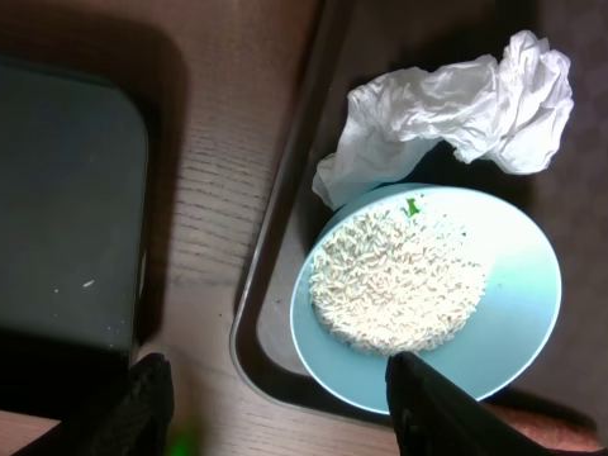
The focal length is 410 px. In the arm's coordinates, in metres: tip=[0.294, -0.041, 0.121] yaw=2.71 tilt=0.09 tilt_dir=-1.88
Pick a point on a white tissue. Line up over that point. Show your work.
White tissue: pixel (490, 107)
Spot straight below the gripper: (277, 207)
Gap right in the picture ≈ 0.083 m
Gap up in the picture ≈ 0.055 m
Picture right, in the arm's axes = (cos(yaw), sin(yaw)) = (cos(2.71), sin(2.71)) = (-0.908, 0.418)
Picture up, in the arm's axes = (-sin(yaw), cos(yaw)) = (-0.418, -0.908)
Move = gap right × picture right + gap up × picture up = 0.083 × (-0.908, 0.418) + 0.055 × (-0.418, -0.908) = (-0.098, -0.015) m
Target = tip + move = (0.294, -0.041) + (-0.098, -0.015) = (0.196, -0.056) m
Length of the move = √((-0.098)² + (-0.015)²) = 0.099 m
Lined up to begin with (within 0.02 m)? 0.099 ≥ 0.02, so no
